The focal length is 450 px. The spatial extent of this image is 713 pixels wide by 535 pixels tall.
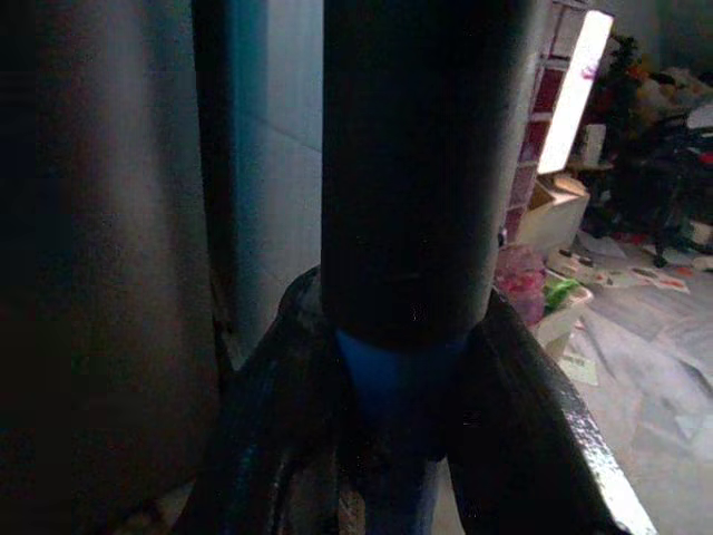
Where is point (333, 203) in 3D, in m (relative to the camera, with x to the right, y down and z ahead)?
(-0.003, -0.008, 0.059)

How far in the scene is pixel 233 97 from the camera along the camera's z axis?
27.22 inches

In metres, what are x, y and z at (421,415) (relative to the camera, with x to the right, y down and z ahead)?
(0.010, 0.023, 0.070)

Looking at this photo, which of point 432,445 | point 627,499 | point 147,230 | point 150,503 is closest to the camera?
point 627,499

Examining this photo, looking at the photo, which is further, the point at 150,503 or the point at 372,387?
the point at 150,503

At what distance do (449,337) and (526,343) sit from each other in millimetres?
13

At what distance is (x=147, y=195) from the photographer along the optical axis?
0.587 meters

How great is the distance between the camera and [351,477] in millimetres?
75

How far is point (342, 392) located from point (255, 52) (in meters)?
0.662

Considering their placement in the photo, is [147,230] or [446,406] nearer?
[446,406]

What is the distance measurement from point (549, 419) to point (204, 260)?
2.206 feet

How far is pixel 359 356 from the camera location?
0.065 meters

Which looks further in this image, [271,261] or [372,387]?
[271,261]

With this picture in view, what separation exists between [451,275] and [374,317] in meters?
0.012

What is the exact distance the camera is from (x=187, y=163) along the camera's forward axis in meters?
0.600

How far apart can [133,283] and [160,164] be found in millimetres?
173

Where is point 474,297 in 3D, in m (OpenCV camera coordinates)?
(0.016, 0.004, 0.062)

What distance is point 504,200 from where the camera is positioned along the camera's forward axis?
0.198ft

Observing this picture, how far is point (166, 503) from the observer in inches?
33.41

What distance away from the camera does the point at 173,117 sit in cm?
56.5

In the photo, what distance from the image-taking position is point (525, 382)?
0.062 metres

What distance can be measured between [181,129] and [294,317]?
0.586m

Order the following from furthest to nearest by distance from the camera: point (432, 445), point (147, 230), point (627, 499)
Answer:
point (147, 230), point (432, 445), point (627, 499)
